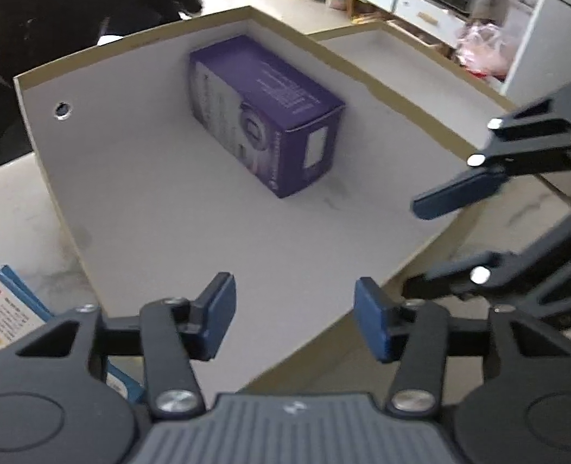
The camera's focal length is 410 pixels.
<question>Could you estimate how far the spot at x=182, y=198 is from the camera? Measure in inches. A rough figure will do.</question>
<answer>13 in</answer>
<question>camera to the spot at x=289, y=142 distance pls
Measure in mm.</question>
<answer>318 mm</answer>
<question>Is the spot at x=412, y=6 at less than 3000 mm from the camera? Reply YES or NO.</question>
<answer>YES</answer>
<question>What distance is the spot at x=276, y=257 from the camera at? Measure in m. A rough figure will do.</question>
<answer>0.32 m</answer>
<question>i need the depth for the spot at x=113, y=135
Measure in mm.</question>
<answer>359 mm</answer>
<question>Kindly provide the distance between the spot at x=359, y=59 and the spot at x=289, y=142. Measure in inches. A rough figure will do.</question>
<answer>11 in</answer>
